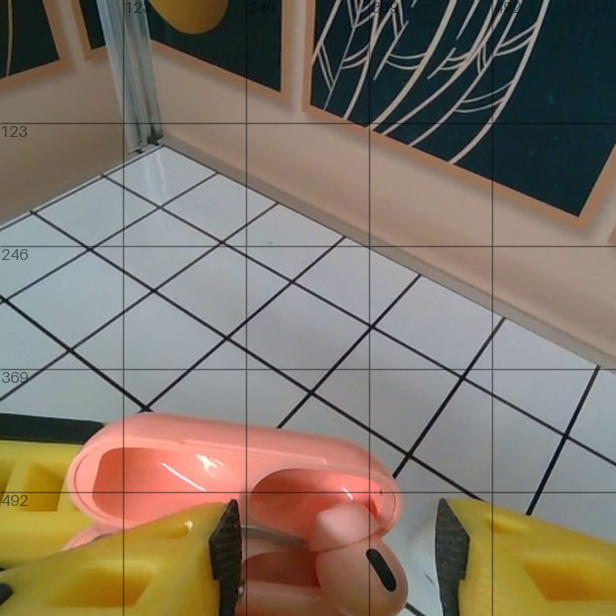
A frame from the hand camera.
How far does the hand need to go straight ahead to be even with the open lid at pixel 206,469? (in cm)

approximately 1.0 cm

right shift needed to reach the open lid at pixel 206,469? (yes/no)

no

